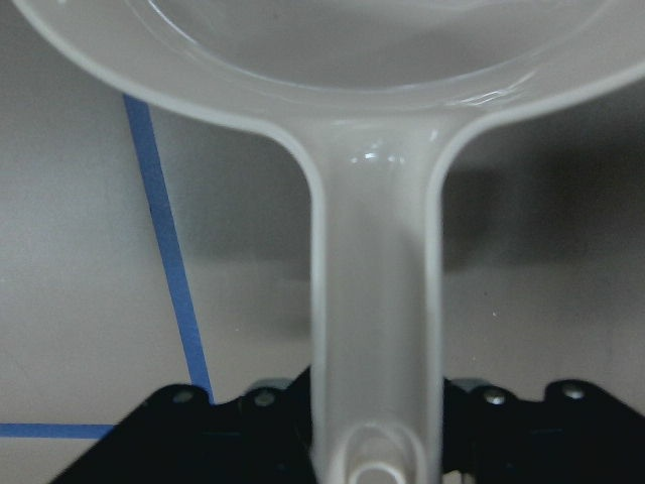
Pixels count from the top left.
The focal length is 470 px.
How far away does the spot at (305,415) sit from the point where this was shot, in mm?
The spot at (305,415) has a depth from the camera of 113 millimeters.
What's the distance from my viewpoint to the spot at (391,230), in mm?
The distance from the camera to the spot at (391,230) comes out to 129 millimeters.
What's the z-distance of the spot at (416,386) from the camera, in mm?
The depth at the spot at (416,386) is 125 millimeters.
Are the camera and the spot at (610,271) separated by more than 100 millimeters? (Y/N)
Y
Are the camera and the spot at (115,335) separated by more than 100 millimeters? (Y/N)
Y
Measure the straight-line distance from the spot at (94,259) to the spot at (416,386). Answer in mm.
The spot at (416,386) lies at a distance from the spot at (94,259) of about 164 millimeters.
